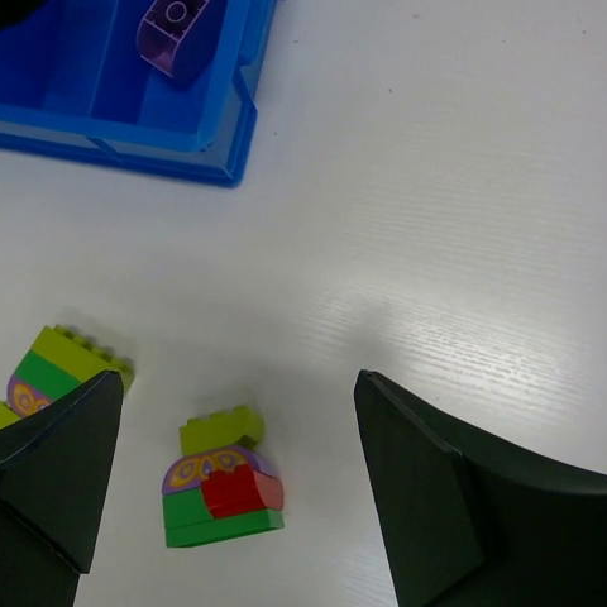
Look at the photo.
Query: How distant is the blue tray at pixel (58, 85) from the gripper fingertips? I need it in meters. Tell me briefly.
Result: About 0.324 m from the blue tray.
